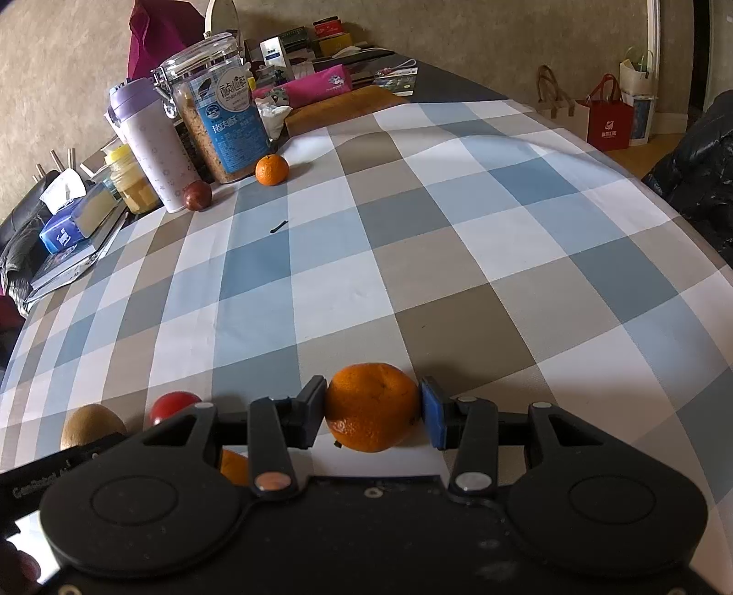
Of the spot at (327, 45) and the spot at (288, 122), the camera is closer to the spot at (288, 122).
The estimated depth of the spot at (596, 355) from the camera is 6.2 inches.
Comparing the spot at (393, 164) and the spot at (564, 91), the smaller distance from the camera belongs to the spot at (393, 164).
